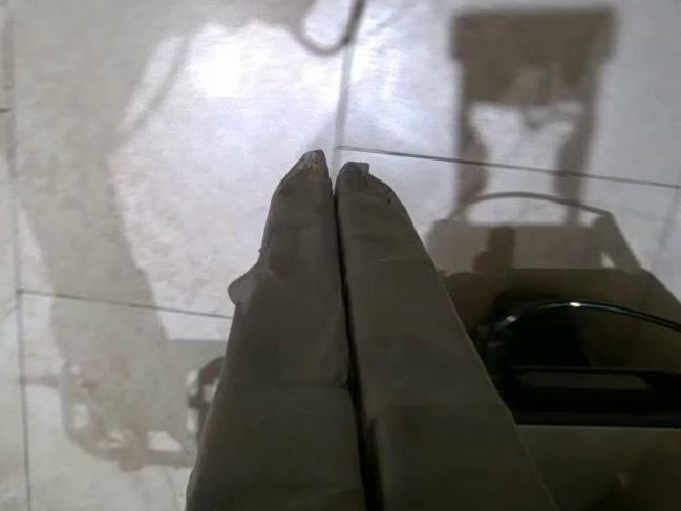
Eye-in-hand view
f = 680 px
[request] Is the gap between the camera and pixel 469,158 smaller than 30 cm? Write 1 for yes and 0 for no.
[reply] 0
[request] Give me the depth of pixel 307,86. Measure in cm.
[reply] 65.1 cm.
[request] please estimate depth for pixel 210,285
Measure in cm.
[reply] 72.7 cm.
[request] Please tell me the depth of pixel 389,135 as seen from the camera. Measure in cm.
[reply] 66.9 cm.
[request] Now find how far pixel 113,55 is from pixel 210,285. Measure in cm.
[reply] 25.7 cm.
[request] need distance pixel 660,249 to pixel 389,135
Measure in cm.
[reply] 29.4 cm.
